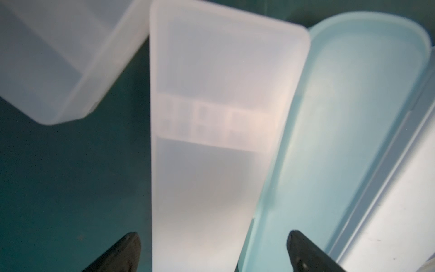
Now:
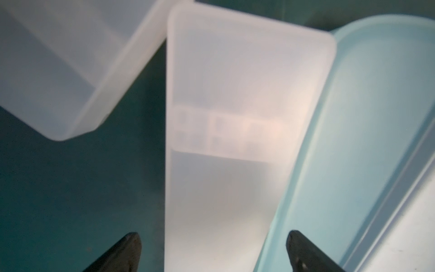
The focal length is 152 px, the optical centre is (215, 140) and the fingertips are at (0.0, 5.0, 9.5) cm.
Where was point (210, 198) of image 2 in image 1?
[196, 185]
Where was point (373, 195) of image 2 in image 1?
[352, 186]
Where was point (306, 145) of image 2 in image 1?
[287, 135]
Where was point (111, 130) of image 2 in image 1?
[101, 119]
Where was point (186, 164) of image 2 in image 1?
[172, 151]
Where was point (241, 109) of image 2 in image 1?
[223, 99]
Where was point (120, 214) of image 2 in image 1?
[111, 202]
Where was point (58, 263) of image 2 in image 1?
[51, 252]
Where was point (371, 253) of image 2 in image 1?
[352, 243]
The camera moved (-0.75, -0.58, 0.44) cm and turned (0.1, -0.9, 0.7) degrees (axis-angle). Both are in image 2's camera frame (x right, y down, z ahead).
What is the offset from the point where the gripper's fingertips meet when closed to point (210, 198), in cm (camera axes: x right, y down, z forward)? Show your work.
Same point in image 1: (196, 185)
Lens distortion: small, but non-square pixels can throw off triangulation
Estimated depth ≈ 9.8 cm
Right of the camera ≈ -0.3 cm
Down from the camera ≈ 3.5 cm
Offset = (right, down, depth) - fingertips = (-0.3, 3.5, 9.8) - (0.0, 5.0, 9.5) = (-0.3, -1.5, 0.3) cm
Between the fingers? maybe
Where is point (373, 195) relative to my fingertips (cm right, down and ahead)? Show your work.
Same point in image 1: (352, 186)
Lens distortion: small
With the camera's turn undone = (352, 186) rotated by (-0.1, 0.9, -0.7) degrees = (357, 185)
Parallax in x = 357 - 373 = -16 px
Pixels from centre = 357 - 215 = 142 px
Depth = (focal length · move right - pixels from centre · move ahead) / parallax = (152 · (-0.75) - 142 · 0.44) / (-16) = (-114 - 62.48) / (-16) = -176.48 / (-16) = 11.0 cm
Right of the camera ≈ 11.5 cm
Down from the camera ≈ 3.7 cm
Offset = (right, down, depth) - fingertips = (11.5, 3.7, 11.0) - (0.0, 5.0, 9.5) = (11.5, -1.3, 1.5) cm
Between the fingers? no
